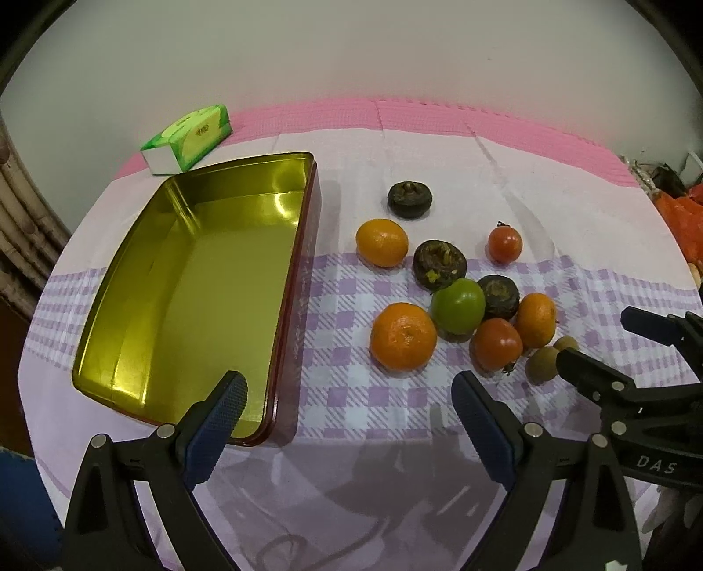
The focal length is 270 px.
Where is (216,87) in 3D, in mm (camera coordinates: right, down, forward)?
(-270, -427, 373)

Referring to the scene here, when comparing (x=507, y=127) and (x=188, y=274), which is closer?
(x=188, y=274)

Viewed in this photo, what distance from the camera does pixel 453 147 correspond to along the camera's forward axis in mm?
312

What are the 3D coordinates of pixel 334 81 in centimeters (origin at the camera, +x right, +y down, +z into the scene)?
(-2.8, -40.9, 38.9)

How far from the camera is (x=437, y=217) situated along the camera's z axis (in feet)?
0.787

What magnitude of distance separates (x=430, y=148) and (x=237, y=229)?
26.3cm

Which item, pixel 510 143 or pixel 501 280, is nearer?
pixel 501 280

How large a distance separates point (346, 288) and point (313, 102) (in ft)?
1.450

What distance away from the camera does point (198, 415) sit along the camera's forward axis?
0.248 ft

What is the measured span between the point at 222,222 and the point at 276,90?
0.359 m

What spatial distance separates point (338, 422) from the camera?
152 millimetres

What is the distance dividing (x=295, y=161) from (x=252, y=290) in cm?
12.8

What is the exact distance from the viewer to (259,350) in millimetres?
179

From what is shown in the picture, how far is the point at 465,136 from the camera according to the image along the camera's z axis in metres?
0.333

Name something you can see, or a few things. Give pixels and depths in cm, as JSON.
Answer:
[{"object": "dark red toffee tin", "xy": [189, 281], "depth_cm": 21.4}, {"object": "green tissue pack", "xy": [189, 136], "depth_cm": 30.1}]

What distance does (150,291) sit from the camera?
0.210 metres

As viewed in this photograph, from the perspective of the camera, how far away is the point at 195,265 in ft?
0.731

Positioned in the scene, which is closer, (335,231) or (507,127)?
(335,231)
